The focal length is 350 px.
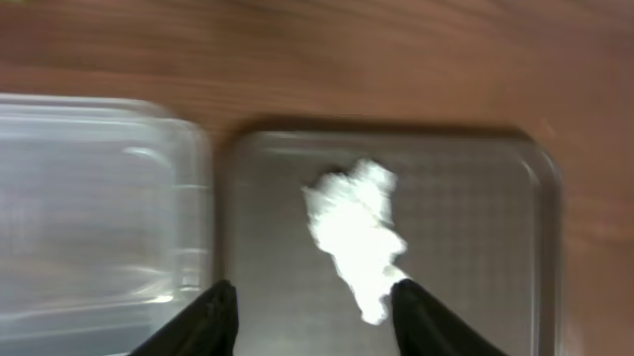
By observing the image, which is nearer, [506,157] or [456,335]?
[456,335]

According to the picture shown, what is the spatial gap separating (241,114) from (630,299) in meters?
0.420

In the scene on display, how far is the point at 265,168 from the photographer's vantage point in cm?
26.0

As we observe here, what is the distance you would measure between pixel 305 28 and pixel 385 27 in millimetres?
68

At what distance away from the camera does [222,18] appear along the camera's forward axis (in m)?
0.252

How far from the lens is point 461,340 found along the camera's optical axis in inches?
2.47

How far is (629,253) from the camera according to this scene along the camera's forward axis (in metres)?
0.354

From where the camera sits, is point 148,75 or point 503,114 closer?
point 148,75

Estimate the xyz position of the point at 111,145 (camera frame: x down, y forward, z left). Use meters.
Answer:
(-0.022, 0.233, 0.139)

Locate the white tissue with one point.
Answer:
[357, 238]

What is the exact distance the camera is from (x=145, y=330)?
0.238 meters

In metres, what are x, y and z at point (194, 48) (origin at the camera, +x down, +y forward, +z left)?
(-0.093, 0.247, 0.088)

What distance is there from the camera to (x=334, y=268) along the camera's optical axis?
0.900ft

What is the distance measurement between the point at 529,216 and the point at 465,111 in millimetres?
115

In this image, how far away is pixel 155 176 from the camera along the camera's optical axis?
0.787ft

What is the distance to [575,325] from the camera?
0.338 m

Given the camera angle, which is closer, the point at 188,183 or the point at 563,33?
the point at 188,183

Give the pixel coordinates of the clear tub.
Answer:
(73,227)

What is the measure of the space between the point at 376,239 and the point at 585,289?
0.231m
